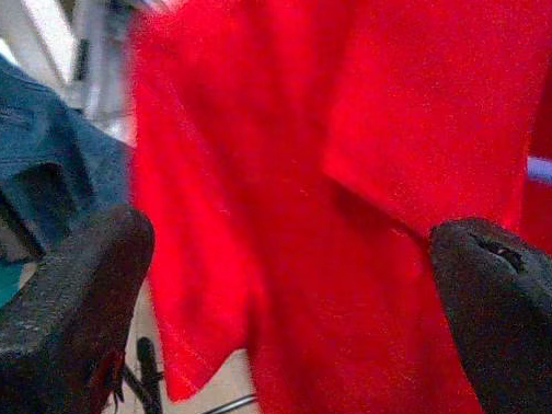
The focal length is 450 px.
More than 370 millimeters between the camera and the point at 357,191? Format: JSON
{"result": false}
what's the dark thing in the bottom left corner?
a gripper finger
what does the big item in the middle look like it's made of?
soft fabric
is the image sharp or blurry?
blurry and grainy
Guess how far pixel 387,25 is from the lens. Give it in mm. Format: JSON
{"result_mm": 131}
